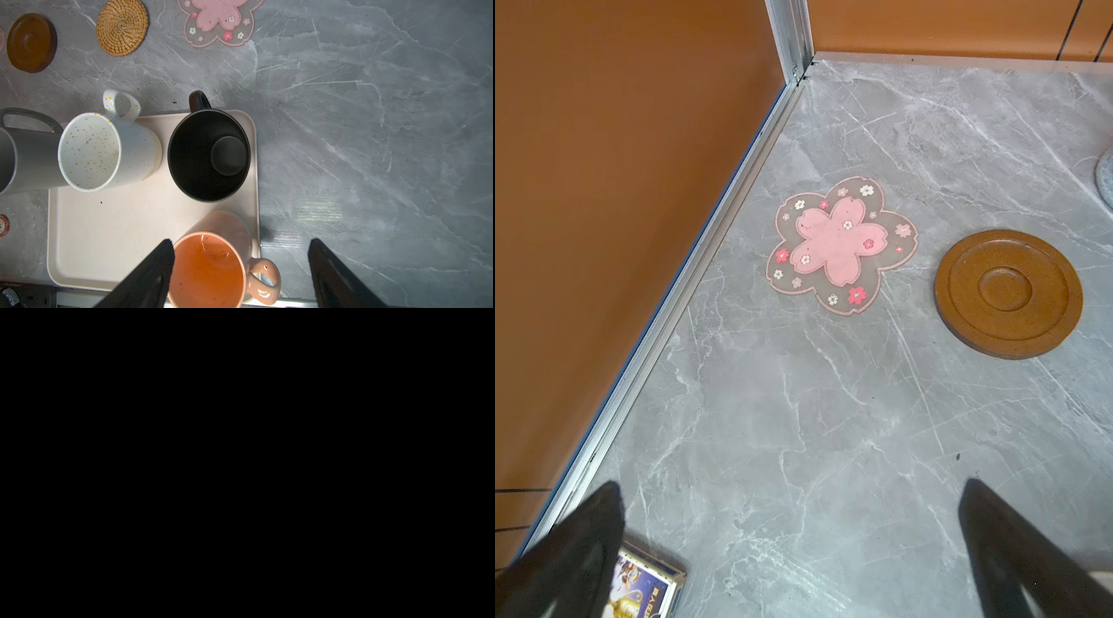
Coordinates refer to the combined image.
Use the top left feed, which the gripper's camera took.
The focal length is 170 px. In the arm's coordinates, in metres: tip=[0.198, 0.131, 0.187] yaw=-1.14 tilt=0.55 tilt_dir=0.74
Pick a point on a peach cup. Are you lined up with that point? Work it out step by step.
Peach cup: at (208, 269)
Where the gripper would land: (260, 189)
Offset right in the image ≈ -0.073 m
Offset up in the image ≈ -0.102 m
Image right, in the arm's axes = (cos(yaw), sin(yaw)) = (cos(-1.14), sin(-1.14)) = (0.418, -0.909)
Image up, in the arm's axes = (-sin(yaw), cos(yaw)) = (0.909, 0.418)
Move = offset right · image right + offset up · image up = -0.073 · (0.418, -0.909) + (-0.102) · (0.909, 0.418) = (-0.123, 0.024) m
Target = tip + move = (0.198, 0.131) + (-0.123, 0.024) = (0.075, 0.155) m
Distance to move = √((-0.123)² + 0.024²) = 0.125 m
Lined up (within 0.02 m)? 0.125 ≥ 0.02, so no
